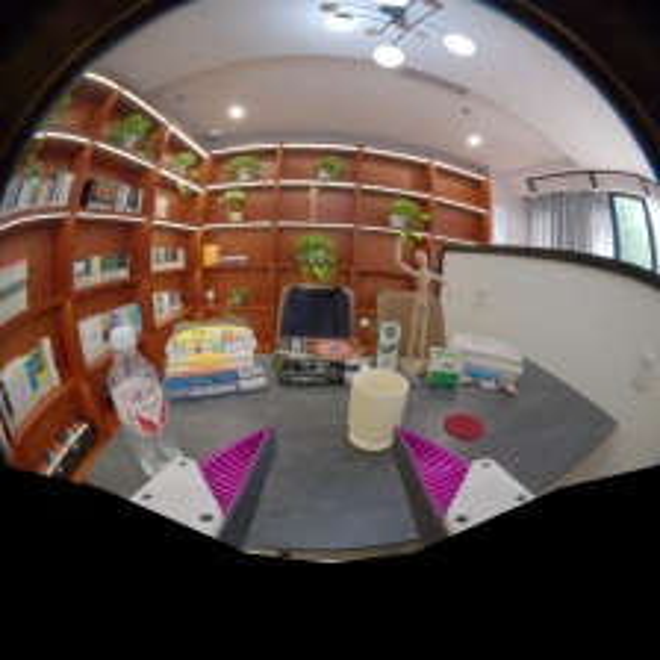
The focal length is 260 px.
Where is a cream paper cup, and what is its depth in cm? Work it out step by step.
Position in the image: (375, 405)
Edge pixels: (348, 405), (401, 413)
Size in the image = √((401 - 348)² + (413 - 405)²) = 54 px
Physical size ≈ 8.0 cm
Distance = focal length · physical size / size in the image = 260 · 8.0 / 54 = 38.5 cm
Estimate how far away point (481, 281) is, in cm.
109.5
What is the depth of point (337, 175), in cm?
219.8
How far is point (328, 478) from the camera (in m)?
0.323
